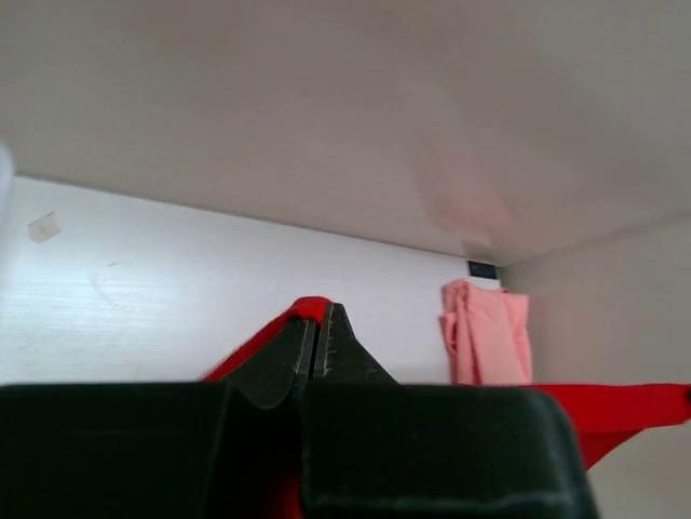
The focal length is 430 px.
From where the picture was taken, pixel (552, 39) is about 12.4 in away.
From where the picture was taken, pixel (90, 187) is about 17.7 in away.
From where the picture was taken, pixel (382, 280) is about 27.3 in away.
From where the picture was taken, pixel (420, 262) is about 30.3 in away.
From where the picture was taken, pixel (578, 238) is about 31.8 in away.
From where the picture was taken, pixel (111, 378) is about 16.3 in away.
